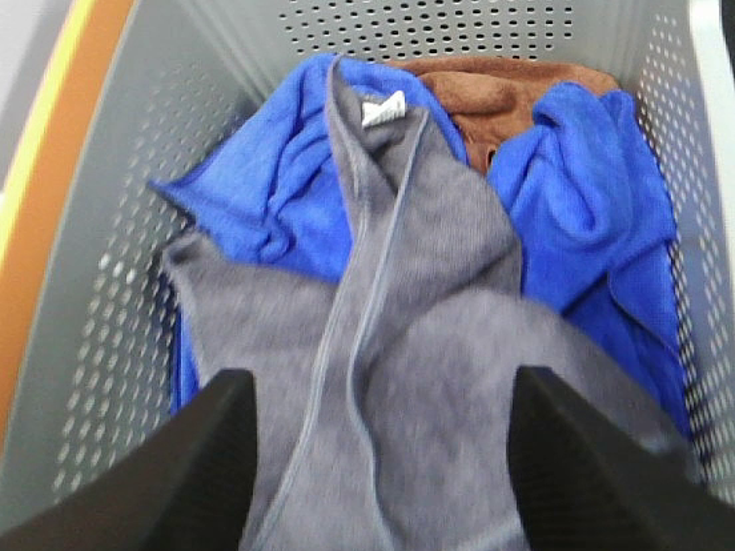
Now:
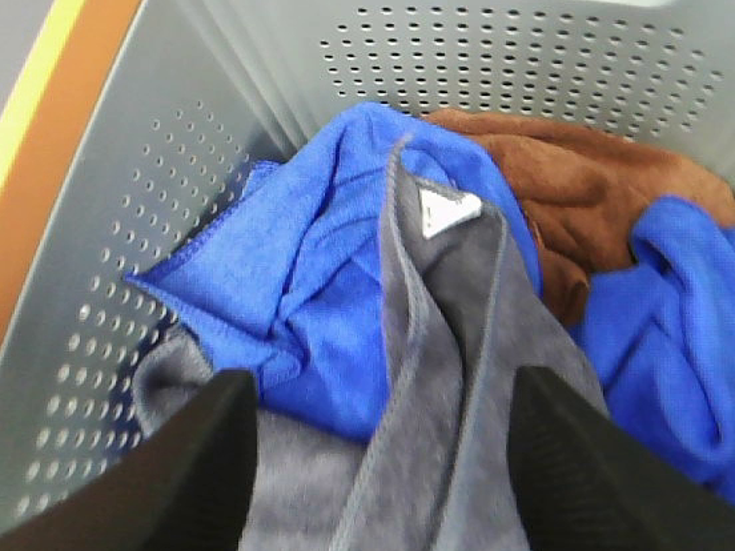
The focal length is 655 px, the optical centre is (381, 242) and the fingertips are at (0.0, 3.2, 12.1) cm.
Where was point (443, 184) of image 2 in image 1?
[380, 98]
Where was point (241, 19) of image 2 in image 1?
[217, 0]
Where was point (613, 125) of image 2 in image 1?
[517, 50]
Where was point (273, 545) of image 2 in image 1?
[277, 360]
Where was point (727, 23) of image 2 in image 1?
out of view
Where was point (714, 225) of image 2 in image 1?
[589, 93]
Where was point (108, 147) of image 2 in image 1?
[126, 85]
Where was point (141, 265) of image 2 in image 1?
[161, 179]
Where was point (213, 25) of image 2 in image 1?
[196, 5]
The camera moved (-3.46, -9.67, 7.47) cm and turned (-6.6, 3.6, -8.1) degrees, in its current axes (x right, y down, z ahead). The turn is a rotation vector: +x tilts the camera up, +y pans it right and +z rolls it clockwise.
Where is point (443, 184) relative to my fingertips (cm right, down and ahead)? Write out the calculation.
Match in image 1: (380, 98)
Lens distortion: small
Corrected for the turn = (380, 98) rotated by (6.6, -3.6, 8.1) degrees = (365, 15)
Disparity in y = 15 - 184 = -169 px
Pixels from centre = 15 - 242 = -227 px
Depth = (focal length * move down - pixels from centre * move ahead) / disparity = (655 * (-9.67) - (-227) * 7.47) / (-169) = (-6333.85 - (-1695.69)) / (-169) = -4638.16 / (-169) = 27.4 cm
Right of the camera = (x - centre x) * depth / focal length = (443 - 381) * 27.4 / 655 = 2.6 cm
Down from the camera = (y - centre y) * depth / focal length = (184 - 242) * 27.4 / 655 = -2.4 cm
From the fingertips = (right, down, depth) - fingertips = (2.6, -2.4, 27.4) - (0.0, 3.2, 12.1) = (2.6, -5.6, 15.3) cm
If I closed now, would that point be between the fingertips? no
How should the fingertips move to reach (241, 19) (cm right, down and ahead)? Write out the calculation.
Match in image 1: (217, 0)
Lens distortion: small
Corrected for the turn = (217, 0) rotated by (6.6, -3.6, 8.1) degrees = (207, -121)
Disparity in y = -121 - 19 = -140 px
Pixels from centre = -121 - 242 = -363 px
Depth = (focal length * move down - pixels from centre * move ahead) / disparity = (655 * (-9.67) - (-363) * 7.47) / (-140) = (-6333.85 - (-2711.61)) / (-140) = -3622.24 / (-140) = 25.9 cm
Right of the camera = (x - centre x) * depth / focal length = (241 - 381) * 25.9 / 655 = -5.5 cm
Down from the camera = (y - centre y) * depth / focal length = (19 - 242) * 25.9 / 655 = -8.8 cm
From the fingertips = (right, down, depth) - fingertips = (-5.5, -8.8, 25.9) - (0.0, 3.2, 12.1) = (-5.5, -12.0, 13.8) cm
If I closed now, would that point be between the fingertips? no
